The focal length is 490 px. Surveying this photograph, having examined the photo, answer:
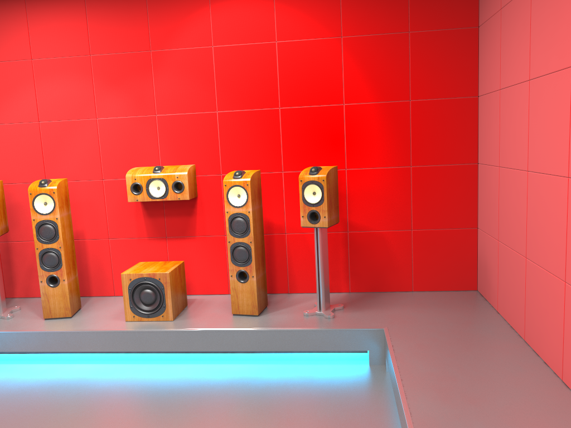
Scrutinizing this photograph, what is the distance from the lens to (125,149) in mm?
4037

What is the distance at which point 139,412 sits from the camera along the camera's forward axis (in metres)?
2.81

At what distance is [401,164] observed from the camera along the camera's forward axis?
3.82m

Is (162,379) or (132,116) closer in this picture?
(162,379)

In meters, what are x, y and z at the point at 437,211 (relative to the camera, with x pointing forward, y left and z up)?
(3.85, -1.18, 0.02)

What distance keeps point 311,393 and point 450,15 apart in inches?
111

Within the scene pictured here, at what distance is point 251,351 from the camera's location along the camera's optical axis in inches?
140

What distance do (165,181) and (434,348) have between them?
2265mm

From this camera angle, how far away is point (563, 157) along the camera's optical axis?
2334mm

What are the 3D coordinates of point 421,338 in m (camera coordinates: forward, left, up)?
(3.03, -0.83, -0.76)

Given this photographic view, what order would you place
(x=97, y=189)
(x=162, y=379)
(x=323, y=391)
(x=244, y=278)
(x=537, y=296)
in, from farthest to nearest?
(x=97, y=189)
(x=244, y=278)
(x=162, y=379)
(x=323, y=391)
(x=537, y=296)

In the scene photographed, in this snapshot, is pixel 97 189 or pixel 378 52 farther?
pixel 97 189

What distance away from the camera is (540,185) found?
2.62 meters

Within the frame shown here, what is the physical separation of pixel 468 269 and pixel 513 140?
4.14 ft

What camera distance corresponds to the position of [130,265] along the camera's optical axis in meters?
4.18

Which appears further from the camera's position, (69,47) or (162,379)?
(69,47)

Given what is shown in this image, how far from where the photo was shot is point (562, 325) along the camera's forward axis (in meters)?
2.40

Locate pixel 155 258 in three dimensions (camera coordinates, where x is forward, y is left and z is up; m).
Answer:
(4.15, 1.09, -0.38)

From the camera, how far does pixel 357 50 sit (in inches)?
147

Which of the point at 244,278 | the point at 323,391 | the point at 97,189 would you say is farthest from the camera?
the point at 97,189

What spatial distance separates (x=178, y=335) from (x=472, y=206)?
2.39 metres

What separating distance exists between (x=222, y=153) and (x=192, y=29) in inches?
38.6

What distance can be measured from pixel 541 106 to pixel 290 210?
1981 mm
